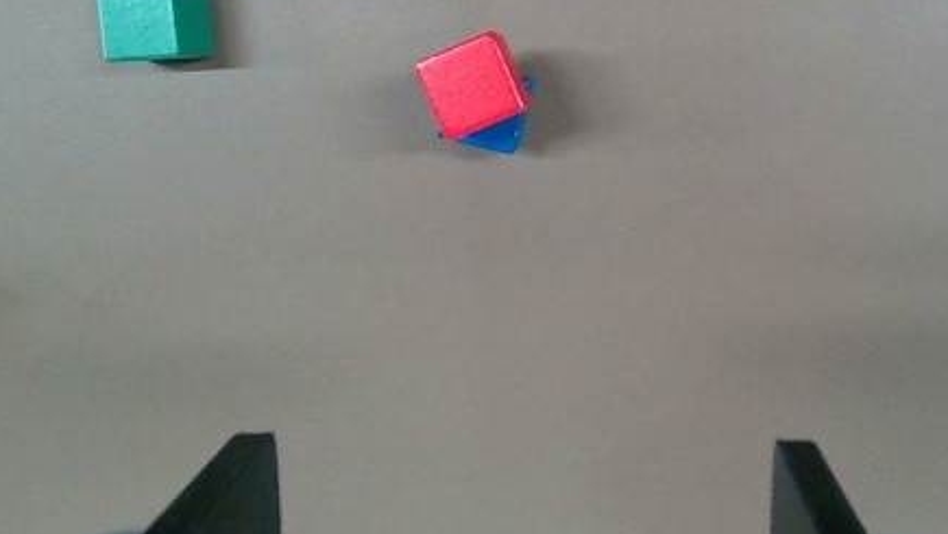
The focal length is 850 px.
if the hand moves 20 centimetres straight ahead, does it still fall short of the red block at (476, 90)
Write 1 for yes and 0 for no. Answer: 1
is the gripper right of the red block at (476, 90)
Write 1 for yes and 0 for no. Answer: 1
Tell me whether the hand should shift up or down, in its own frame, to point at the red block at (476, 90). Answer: up
